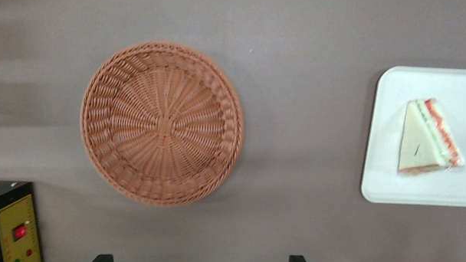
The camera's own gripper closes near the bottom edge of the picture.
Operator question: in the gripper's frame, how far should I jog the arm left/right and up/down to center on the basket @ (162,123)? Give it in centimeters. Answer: 10.5 cm left / 6.2 cm up
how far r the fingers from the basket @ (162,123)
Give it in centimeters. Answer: 43.6 cm
